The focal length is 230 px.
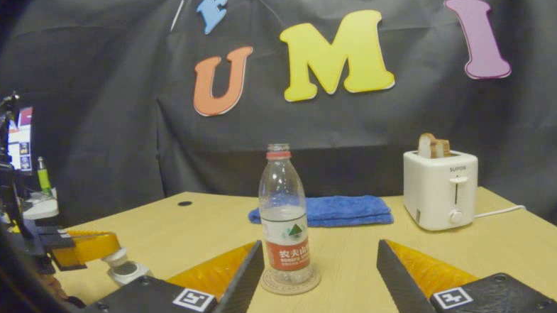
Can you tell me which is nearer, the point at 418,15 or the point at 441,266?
the point at 441,266

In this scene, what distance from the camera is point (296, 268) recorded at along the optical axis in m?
0.286

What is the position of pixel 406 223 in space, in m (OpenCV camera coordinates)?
(0.270, 0.170, 0.418)

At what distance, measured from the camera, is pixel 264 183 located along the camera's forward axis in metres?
0.287

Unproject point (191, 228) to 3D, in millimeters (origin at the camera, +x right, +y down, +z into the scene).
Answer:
(-232, 209, 539)

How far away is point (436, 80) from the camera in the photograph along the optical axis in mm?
464

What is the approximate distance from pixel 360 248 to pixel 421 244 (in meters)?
0.112

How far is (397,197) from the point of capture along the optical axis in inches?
22.98

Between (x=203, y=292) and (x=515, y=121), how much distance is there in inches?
27.87

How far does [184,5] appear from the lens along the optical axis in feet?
3.856

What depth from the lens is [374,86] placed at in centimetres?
56.6

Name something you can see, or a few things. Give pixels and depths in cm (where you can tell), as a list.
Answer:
- round coaster (289,289): 27.1 cm
- white toaster (440,189): 32.6 cm
- white round teapot lid (118,257)
- folded blue cloth (337,209): 51.2 cm
- water bottle (286,216)

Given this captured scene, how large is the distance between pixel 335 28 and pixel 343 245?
2.305 ft

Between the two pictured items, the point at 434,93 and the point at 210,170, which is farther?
the point at 210,170

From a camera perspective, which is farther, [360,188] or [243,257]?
[360,188]

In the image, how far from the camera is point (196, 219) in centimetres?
60.7

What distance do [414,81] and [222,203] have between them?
74.2cm

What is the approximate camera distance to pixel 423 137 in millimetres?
438
